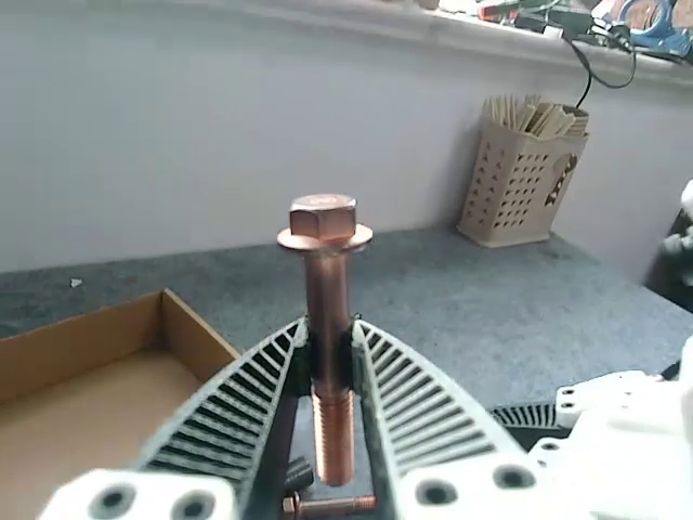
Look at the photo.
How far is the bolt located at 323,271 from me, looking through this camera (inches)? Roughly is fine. 4 inches.
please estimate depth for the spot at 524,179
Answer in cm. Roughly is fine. 67 centimeters.
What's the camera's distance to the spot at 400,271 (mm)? 584 millimeters.
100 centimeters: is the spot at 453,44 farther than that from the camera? Nope.
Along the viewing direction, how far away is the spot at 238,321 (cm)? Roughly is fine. 44 centimeters.
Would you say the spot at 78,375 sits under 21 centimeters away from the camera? Nope.
